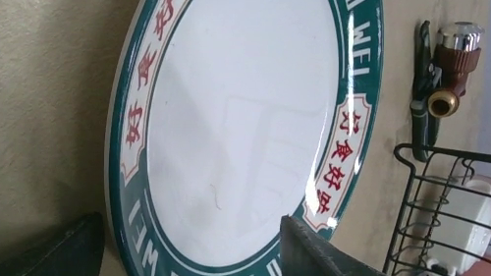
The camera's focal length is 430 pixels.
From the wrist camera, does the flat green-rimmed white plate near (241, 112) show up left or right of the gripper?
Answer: right
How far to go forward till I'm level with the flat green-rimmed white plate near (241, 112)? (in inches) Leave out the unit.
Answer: 2.4
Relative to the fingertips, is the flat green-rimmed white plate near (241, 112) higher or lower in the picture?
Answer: higher
